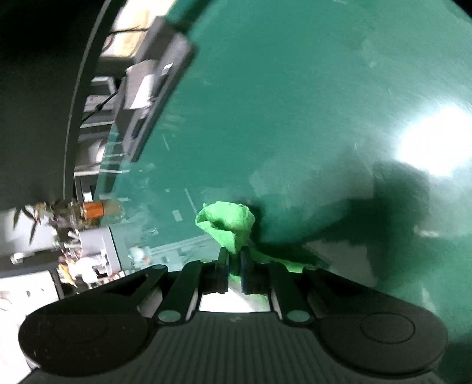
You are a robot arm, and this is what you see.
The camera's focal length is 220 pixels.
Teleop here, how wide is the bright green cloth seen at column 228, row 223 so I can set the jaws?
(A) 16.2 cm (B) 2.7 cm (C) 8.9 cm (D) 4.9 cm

(B)

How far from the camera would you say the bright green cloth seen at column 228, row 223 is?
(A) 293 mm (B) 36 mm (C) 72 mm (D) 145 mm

(D)

